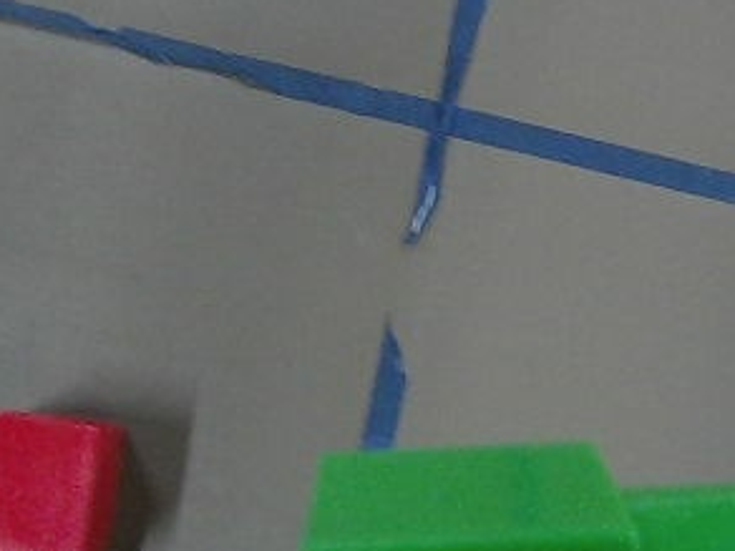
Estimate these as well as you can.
Looking at this photo, what's the depth of the surface at column 429, row 398?
roughly 36.1 centimeters

What is the direct line distance between the surface at column 64, row 305 and the surface at column 376, row 461?
roughly 23.4 centimeters

What distance is the surface at column 680, row 222 from the camera at?
roughly 36.6 centimeters

how far away is the surface at column 665, row 202 from the camera in this shot
roughly 36.7 centimeters

